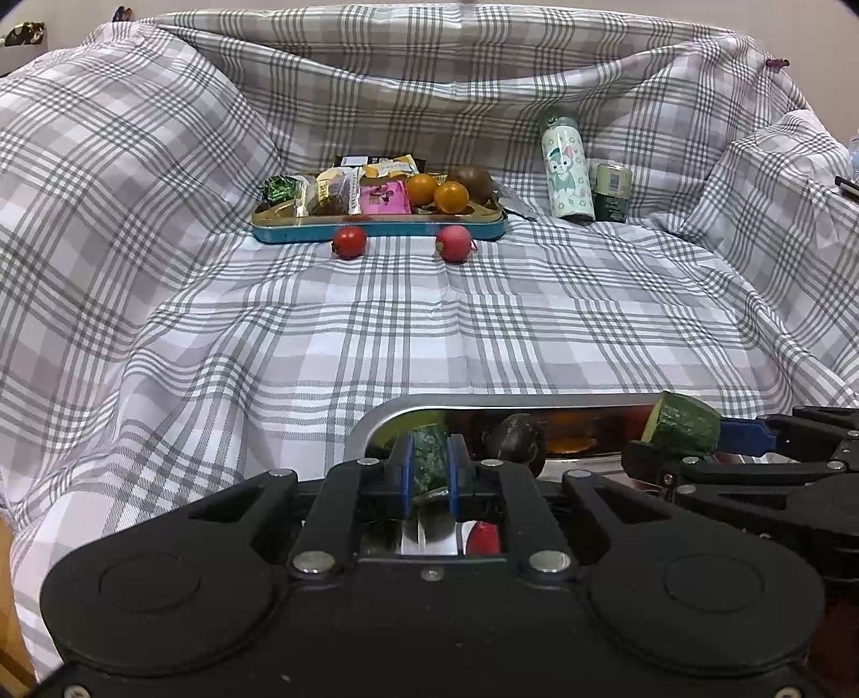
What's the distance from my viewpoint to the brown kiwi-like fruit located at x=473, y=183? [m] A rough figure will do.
The camera is 0.46 m from the brown kiwi-like fruit located at x=473, y=183.
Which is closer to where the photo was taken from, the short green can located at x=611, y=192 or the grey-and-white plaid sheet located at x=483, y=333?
The grey-and-white plaid sheet sits closer.
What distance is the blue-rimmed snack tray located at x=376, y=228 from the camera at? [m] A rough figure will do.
Somewhere near 0.42 m.
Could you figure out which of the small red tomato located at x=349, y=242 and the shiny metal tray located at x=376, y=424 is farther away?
Farther: the small red tomato
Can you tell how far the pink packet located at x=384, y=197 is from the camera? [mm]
Maybe 437 mm.
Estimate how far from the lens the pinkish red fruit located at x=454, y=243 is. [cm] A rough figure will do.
Roughly 39 cm from the viewpoint.
